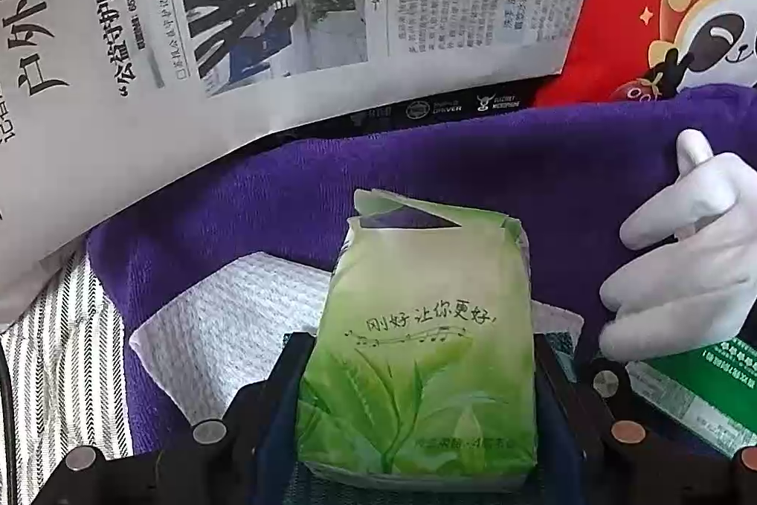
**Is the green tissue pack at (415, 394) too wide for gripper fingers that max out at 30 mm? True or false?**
true

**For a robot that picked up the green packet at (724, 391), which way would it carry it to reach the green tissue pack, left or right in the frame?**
left

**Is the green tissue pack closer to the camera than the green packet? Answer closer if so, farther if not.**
closer

